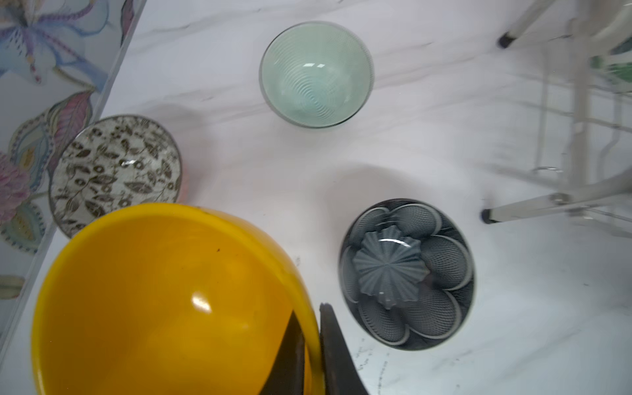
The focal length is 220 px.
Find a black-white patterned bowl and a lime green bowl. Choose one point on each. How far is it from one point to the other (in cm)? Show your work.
Black-white patterned bowl: at (119, 166), depth ≈ 24.1 cm
Lime green bowl: at (317, 65), depth ≈ 25.8 cm
Difference in the image plane ≈ 24.2 cm
Depth difference = 25.8 - 24.1 = 1.7 cm
Straight-line distance = √(difference in the image plane² + depth difference²) = √(24.2² + 1.7²) = 24.3 cm
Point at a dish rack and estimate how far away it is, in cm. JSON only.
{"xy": [576, 194], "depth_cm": 17.0}
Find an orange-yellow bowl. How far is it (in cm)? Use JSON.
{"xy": [172, 292], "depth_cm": 12.1}
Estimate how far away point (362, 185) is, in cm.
26.0
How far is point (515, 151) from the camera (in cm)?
27.1
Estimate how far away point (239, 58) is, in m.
0.292
